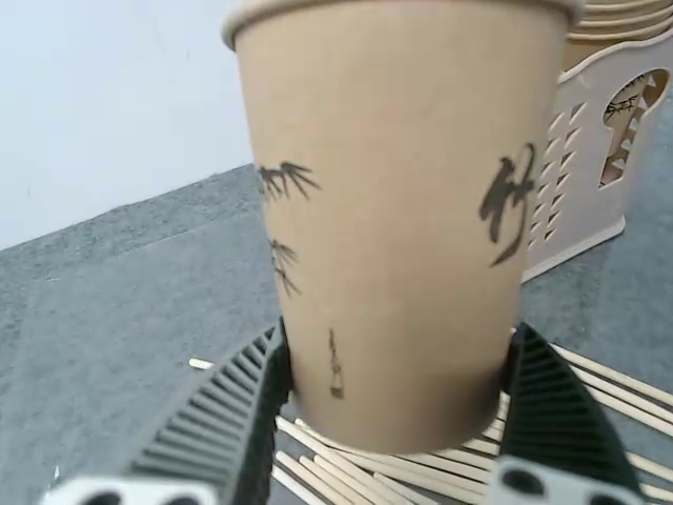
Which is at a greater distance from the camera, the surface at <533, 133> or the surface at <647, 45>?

surface at <647, 45>

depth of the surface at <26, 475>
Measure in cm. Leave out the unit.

30.4

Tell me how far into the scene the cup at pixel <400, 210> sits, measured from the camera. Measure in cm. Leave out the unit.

7.6

